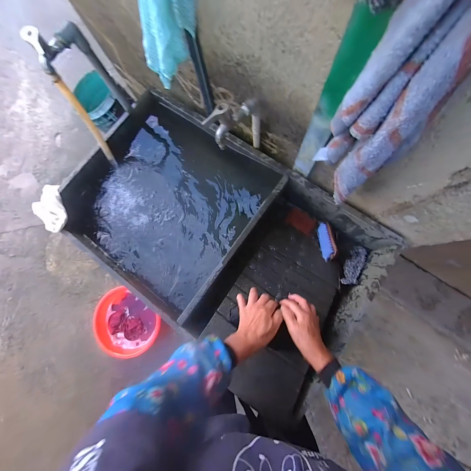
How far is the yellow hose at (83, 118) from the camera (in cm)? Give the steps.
Opposite edges: (55, 76), (116, 163)
Real size ≈ 30.7 cm
Size in pixels = √((116 - 55)² + (163 - 76)²) = 106 px
Focal length ≈ 210 px
Depth = focal length × real size / size in pixels = 210 × 30.7 / 106 = 60.8 cm
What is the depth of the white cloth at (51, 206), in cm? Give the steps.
Opposite edges: (45, 184), (58, 232)
Real size ≈ 15.0 cm
Size in pixels = √((58 - 45)² + (232 - 184)²) = 50 px
Depth = focal length × real size / size in pixels = 210 × 15.0 / 50 = 63.0 cm
